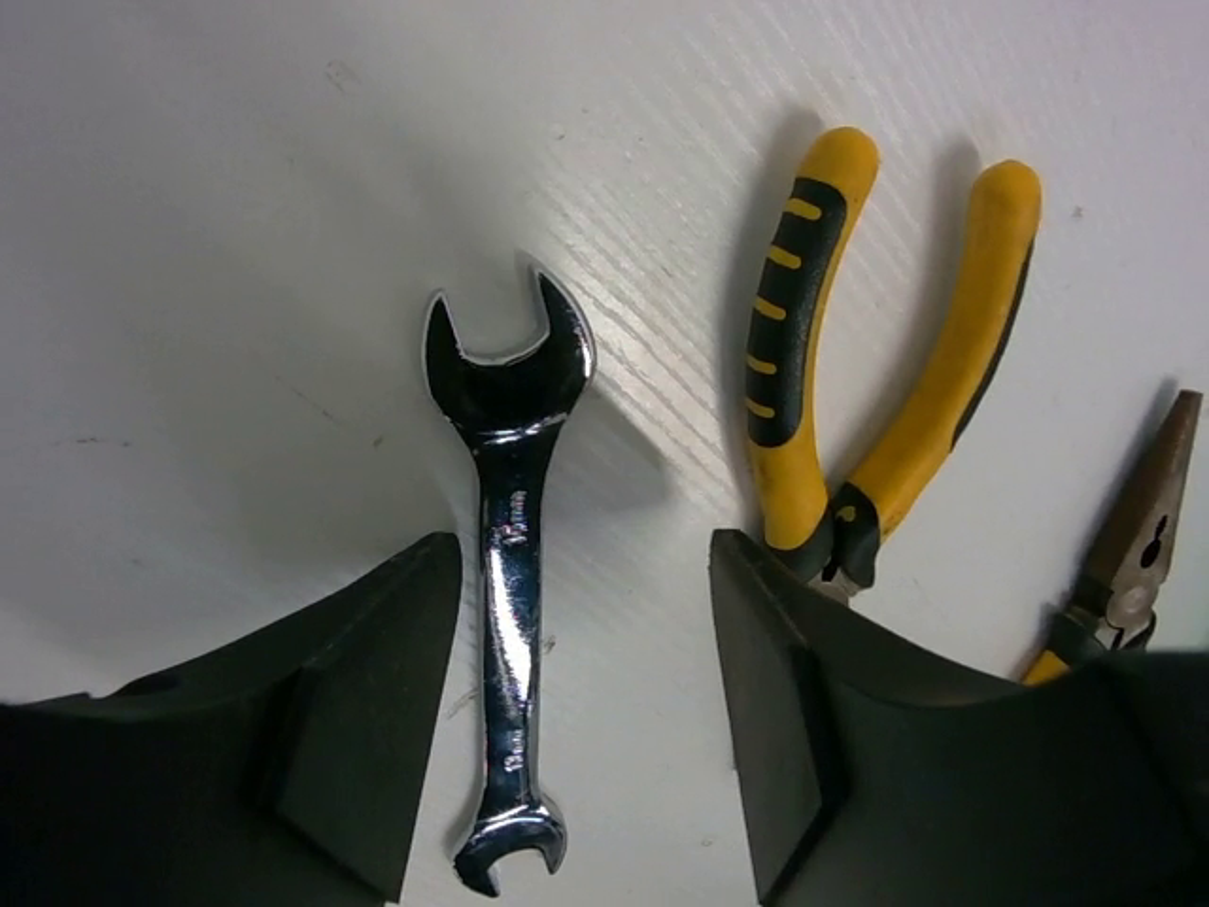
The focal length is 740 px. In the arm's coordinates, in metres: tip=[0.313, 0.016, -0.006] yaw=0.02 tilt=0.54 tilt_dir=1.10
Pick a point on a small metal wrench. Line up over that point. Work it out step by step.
Small metal wrench: pixel (505, 588)
Where the gripper would land: (573, 529)
Offset right in the image ≈ -0.015 m
Offset up in the image ≈ -0.011 m
Image right, in the arm's axes = (cos(yaw), sin(yaw)) = (cos(0.02), sin(0.02)) = (1.000, 0.020)
Image up, in the arm's axes = (-sin(yaw), cos(yaw)) = (-0.020, 1.000)
Move = offset right * image right + offset up * image up = -0.015 * (1.000, 0.020) + (-0.011) * (-0.020, 1.000) = (-0.015, -0.011) m
Target = tip + move = (0.313, 0.016) + (-0.015, -0.011) = (0.298, 0.005) m
Length of the move = sqrt((-0.015)^2 + (-0.011)^2) = 0.019 m
Already lined up (within 0.02 m)? 0.019 < 0.02, so yes
